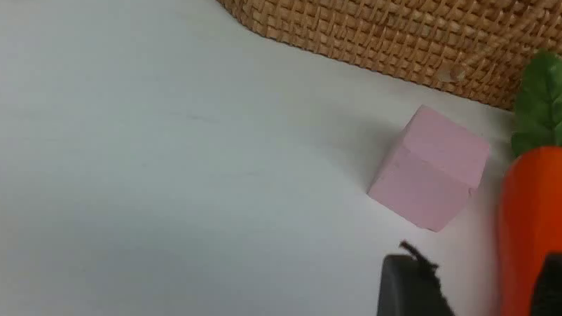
How far from the camera would you say the point at (407, 265) is? Answer: From the lens, the point at (407, 265) is about 10.9 cm away.
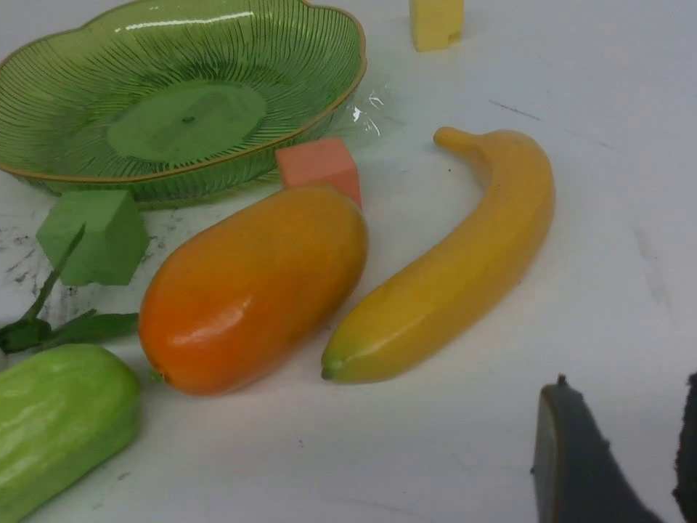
How far from the camera would you say the point at (206, 142) is? Answer: From the lens, the point at (206, 142) is about 42.1 cm away.
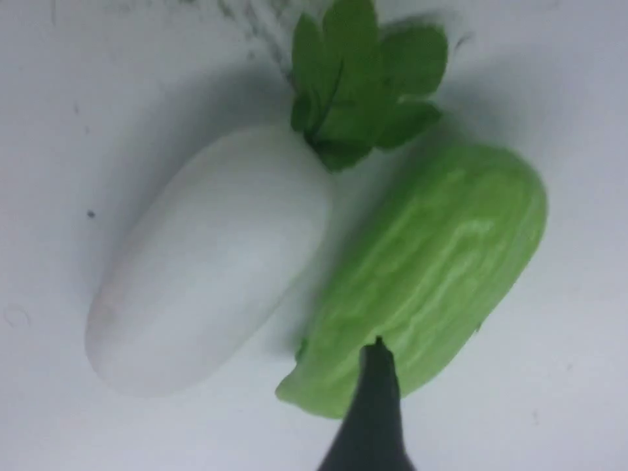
How far from the camera would you say the point at (574, 104) is? Answer: From the lens, the point at (574, 104) is about 21.2 cm away.
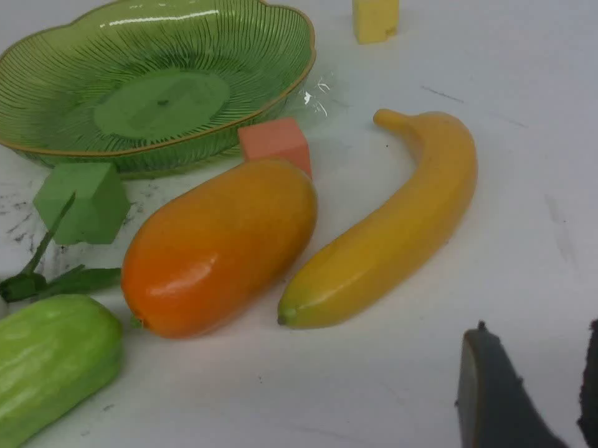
How far from the camera would you say the point at (117, 93) is? Answer: From the lens, the point at (117, 93) is about 46.5 cm away.
